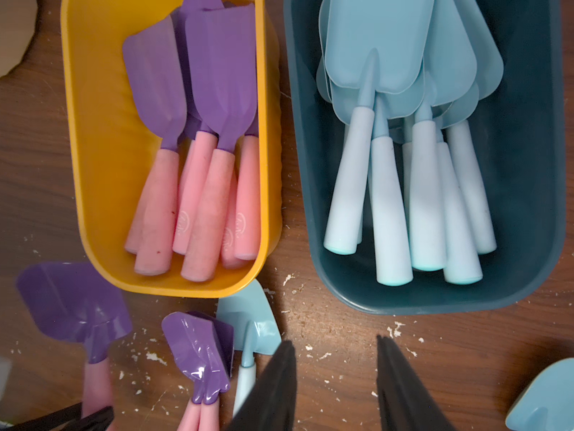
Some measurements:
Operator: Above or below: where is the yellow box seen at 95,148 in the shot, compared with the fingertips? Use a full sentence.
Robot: The yellow box seen at 95,148 appears above the fingertips in the shot.
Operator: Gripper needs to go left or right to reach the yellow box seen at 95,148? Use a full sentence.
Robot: The lateral correction needed for the yellow box seen at 95,148 is to the left.
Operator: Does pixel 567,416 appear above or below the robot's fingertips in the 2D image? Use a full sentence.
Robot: Pixel 567,416 appears below the robot's fingertips in the 2D image.
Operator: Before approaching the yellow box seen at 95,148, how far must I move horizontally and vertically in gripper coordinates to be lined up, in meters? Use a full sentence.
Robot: The in-plane displacement from the gripper axis to the yellow box seen at 95,148 amounts to 0.204 m to the left and 0.041 m up.
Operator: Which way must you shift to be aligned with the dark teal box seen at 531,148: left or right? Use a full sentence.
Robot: To line up with the dark teal box seen at 531,148, the gripper must shift right.
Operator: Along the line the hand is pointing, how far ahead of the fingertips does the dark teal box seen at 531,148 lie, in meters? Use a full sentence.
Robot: The remaining forward travel before the fingers are even with the dark teal box seen at 531,148 is 0.111 m.
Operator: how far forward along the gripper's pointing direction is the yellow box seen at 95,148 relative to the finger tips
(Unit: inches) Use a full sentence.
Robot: Ignoring sideways offset, the yellow box seen at 95,148 is ahead of the fingertips along the gripper's axis by 6.1 in.
